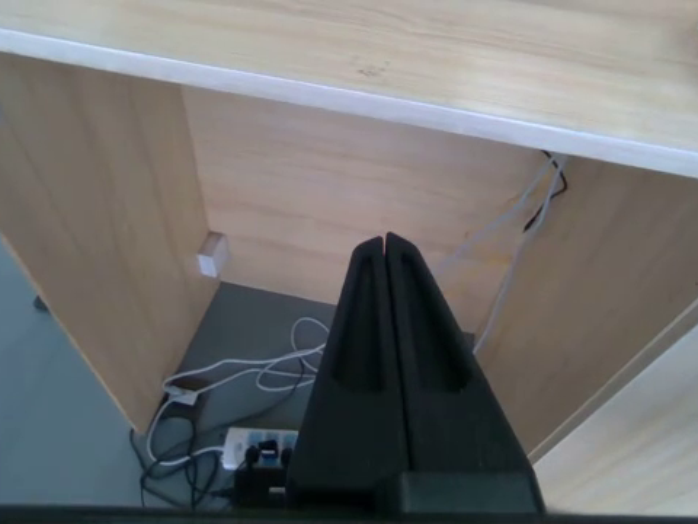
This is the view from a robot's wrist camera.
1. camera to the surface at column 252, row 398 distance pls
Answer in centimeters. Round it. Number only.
117
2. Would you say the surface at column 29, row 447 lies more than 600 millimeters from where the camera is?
yes
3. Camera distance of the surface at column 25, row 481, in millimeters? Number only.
1021
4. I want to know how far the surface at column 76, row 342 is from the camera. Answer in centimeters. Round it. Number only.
77
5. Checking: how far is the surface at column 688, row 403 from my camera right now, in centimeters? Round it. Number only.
54
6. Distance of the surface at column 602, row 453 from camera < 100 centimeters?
yes
